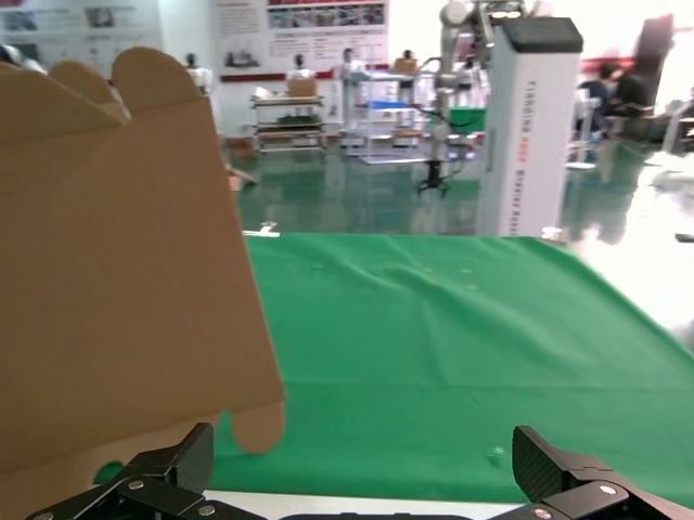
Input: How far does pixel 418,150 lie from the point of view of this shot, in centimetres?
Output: About 481.9 centimetres.
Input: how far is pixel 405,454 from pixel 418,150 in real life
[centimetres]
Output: Straight line: 475.5 centimetres.
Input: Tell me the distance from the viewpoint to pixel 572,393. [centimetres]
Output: Somewhere near 42.1 centimetres.
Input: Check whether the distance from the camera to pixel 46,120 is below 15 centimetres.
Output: No.
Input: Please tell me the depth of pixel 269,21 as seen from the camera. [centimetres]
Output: It's about 505.9 centimetres away.
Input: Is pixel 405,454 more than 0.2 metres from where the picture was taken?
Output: Yes.
